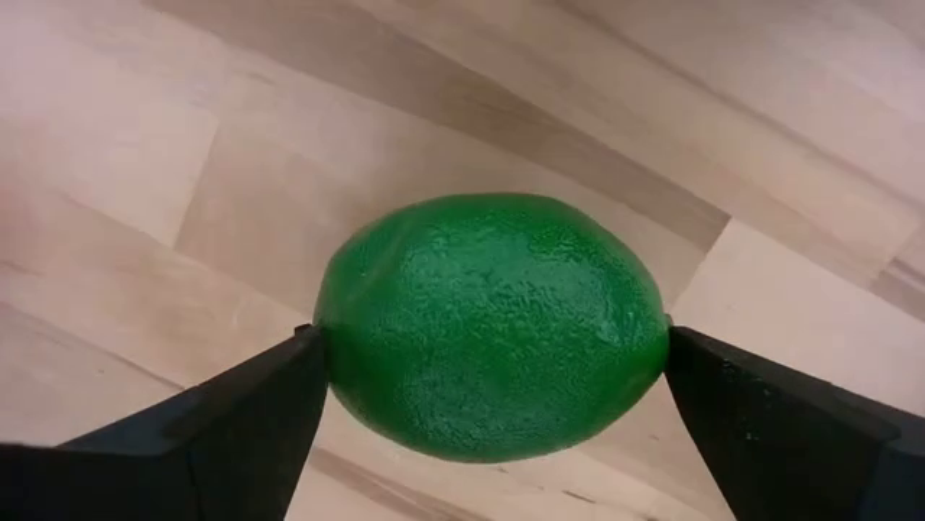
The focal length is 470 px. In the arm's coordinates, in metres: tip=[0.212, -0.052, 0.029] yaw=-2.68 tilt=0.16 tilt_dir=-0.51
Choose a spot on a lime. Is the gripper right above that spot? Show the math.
Lime: pixel (492, 326)
Going straight down, the gripper lands at: (503, 343)
Offset right in the image ≈ -0.002 m
Offset up in the image ≈ 0.010 m
Image right, in the arm's axes = (cos(yaw), sin(yaw)) = (cos(-2.68), sin(-2.68)) = (-0.895, -0.445)
Image up, in the arm's axes = (-sin(yaw), cos(yaw)) = (0.445, -0.895)
Move = offset right · image right + offset up · image up = -0.002 · (-0.895, -0.445) + 0.010 · (0.445, -0.895) = (0.006, -0.008) m
Goal = tip + move = (0.212, -0.052) + (0.006, -0.008) = (0.218, -0.060) m
Length of the move = √(0.006² + (-0.008)²) = 0.010 m
Lined up (within 0.02 m)? 0.010 < 0.02, so yes
